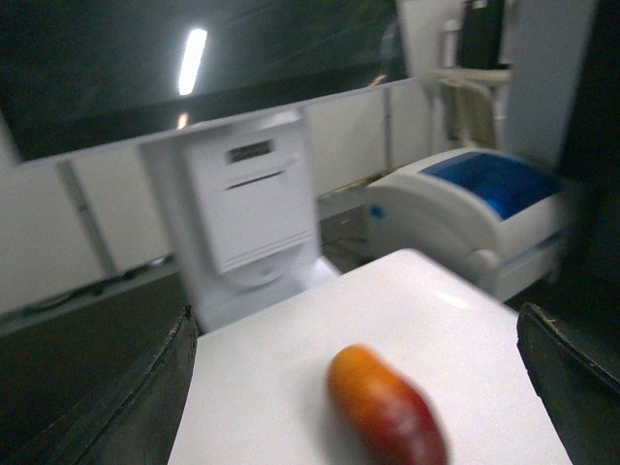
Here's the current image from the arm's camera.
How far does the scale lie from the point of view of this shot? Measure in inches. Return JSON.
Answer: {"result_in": 13}
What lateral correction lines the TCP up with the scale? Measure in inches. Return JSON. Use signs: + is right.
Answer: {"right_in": -2}
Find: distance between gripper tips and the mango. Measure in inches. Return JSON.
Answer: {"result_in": 7}
